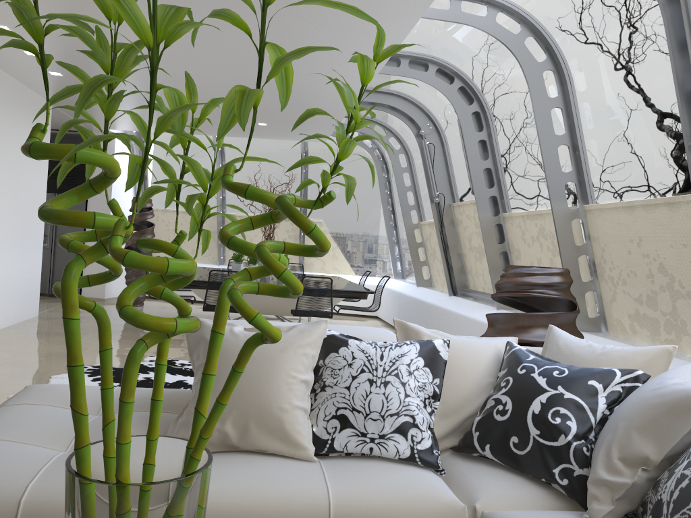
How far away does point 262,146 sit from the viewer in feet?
35.5

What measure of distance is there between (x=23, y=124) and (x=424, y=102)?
4870 millimetres

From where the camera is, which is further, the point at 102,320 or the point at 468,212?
the point at 468,212

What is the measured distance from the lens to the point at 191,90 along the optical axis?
1087 millimetres

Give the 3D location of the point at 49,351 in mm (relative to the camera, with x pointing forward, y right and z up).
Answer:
(5948, -2941, -922)

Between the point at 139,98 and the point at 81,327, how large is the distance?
9.68 feet

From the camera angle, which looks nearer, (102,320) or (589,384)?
(102,320)

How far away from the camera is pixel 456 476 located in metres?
2.20

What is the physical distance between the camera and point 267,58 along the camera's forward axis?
5.38 m

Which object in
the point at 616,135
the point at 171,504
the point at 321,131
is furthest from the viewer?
the point at 321,131

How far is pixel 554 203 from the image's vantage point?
15.5ft

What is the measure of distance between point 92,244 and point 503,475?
377 inches

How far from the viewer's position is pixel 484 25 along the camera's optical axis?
4576mm

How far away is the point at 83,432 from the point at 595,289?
4626 millimetres

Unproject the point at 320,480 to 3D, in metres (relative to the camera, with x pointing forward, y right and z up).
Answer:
(2.01, -0.08, -0.74)

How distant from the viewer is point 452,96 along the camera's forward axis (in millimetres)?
6141

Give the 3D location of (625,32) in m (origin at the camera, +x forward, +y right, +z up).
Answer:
(3.88, 1.82, 1.47)

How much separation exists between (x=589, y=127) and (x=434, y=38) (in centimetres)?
178

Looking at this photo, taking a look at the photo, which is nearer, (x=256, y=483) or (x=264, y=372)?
(x=256, y=483)

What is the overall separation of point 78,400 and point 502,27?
4.55 m

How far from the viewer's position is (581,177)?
473 cm

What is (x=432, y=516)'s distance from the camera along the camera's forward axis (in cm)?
193

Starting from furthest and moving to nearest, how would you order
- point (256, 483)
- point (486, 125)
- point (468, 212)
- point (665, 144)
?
point (468, 212) → point (486, 125) → point (665, 144) → point (256, 483)
